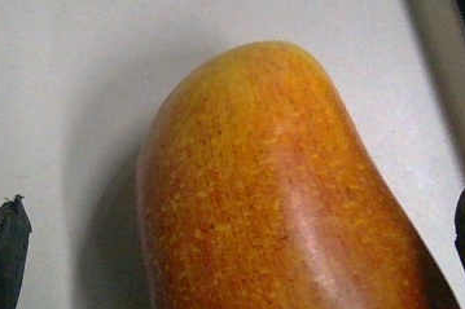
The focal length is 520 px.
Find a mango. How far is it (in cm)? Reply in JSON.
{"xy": [290, 235], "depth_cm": 8.9}
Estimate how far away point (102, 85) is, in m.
0.16
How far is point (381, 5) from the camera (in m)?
0.17
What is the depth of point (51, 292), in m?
0.14
